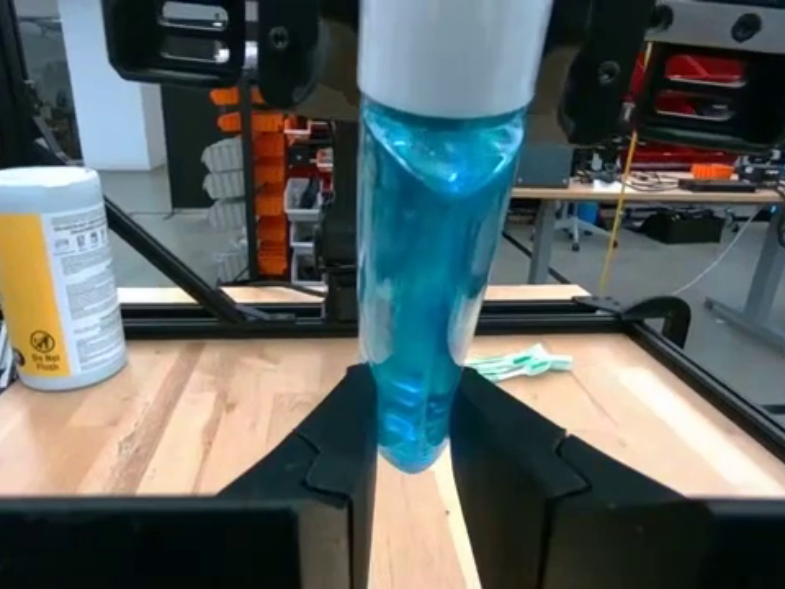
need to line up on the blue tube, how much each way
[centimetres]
0.0 cm right / 4.8 cm up.

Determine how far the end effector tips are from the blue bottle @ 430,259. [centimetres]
About 3.9 cm.

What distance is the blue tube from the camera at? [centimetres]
About 7.1 cm.

